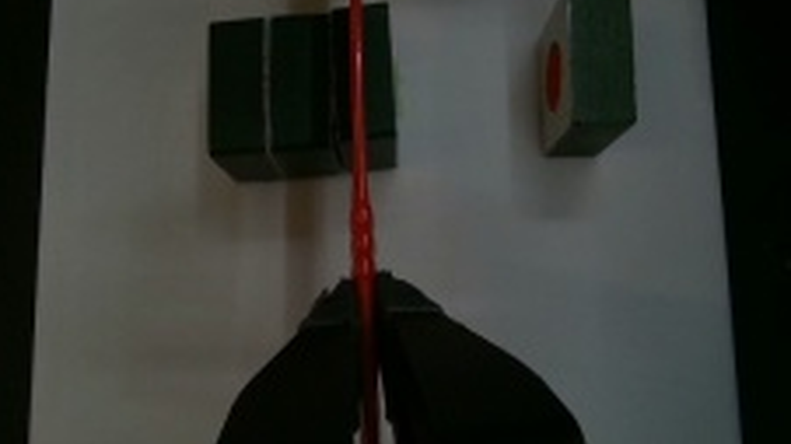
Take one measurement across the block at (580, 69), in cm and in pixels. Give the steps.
Actual span ≈ 2.9 cm
Edge pixels: (540, 69), (631, 69)
Apparent span = 631 − 540 = 91 px
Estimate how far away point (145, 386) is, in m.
0.188
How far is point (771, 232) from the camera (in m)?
0.177
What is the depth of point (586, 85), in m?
0.157
